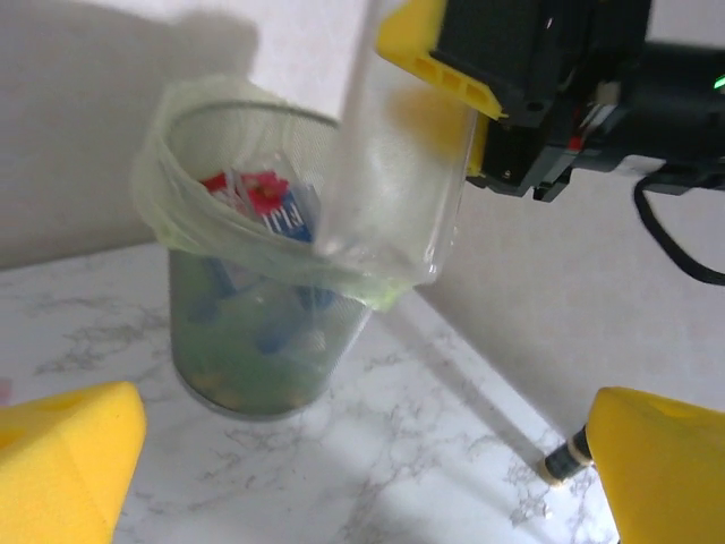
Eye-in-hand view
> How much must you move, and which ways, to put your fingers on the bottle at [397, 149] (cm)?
1.3 centimetres to the right, then 2.1 centimetres up, then 13.4 centimetres forward
